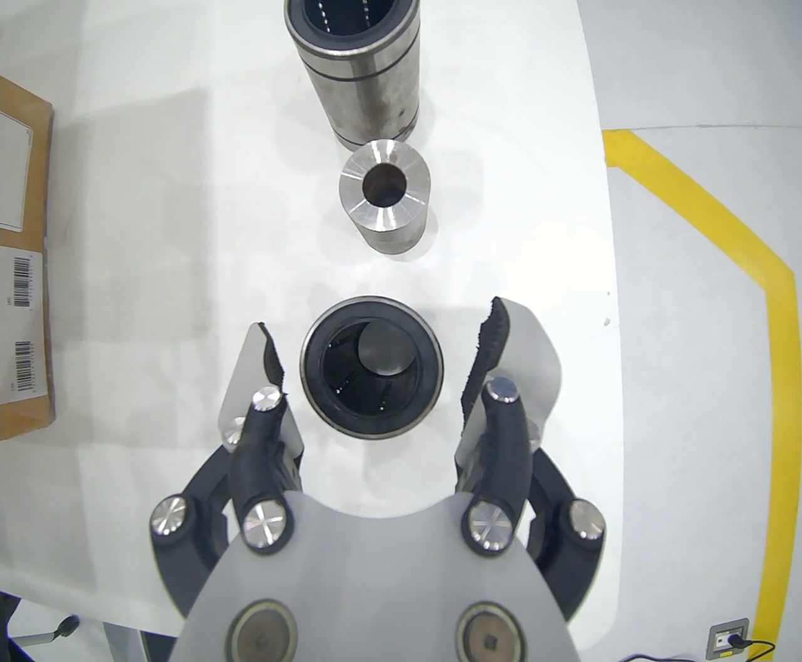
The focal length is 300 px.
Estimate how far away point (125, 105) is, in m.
0.186
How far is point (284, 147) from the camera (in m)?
0.176
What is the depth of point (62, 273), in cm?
19.4
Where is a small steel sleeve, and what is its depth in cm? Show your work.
Location: (385, 195)
Endpoints: (339, 196), (428, 196)
Size in pixels = 428 - 339 = 89 px
True size ≈ 3.6 cm
Depth = focal length · true size / size in pixels = 300 · 3.6 / 89 = 12.1 cm
